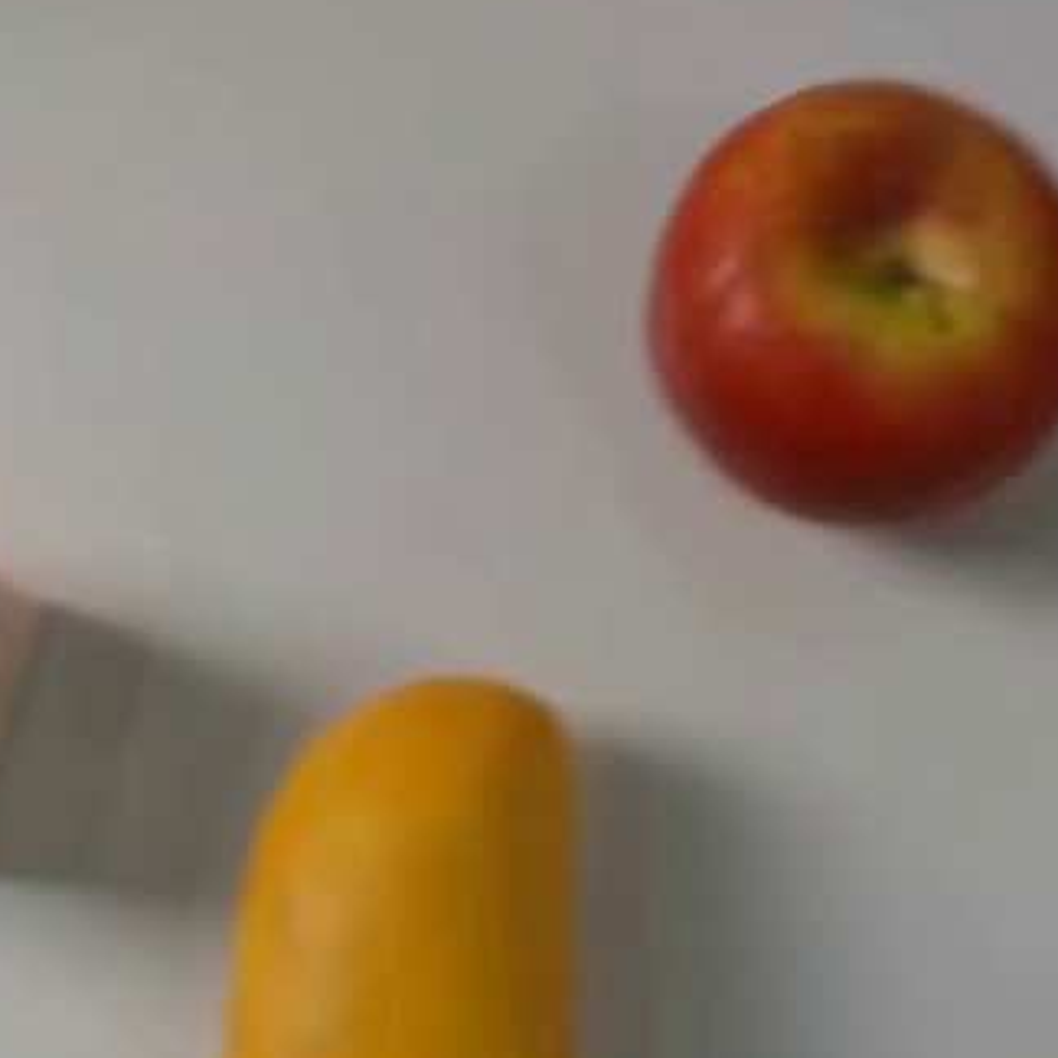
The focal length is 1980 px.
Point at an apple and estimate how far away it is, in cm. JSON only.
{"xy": [873, 282], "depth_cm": 36.1}
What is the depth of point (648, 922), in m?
0.408
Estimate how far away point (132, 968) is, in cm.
40.0
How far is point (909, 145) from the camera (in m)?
0.367
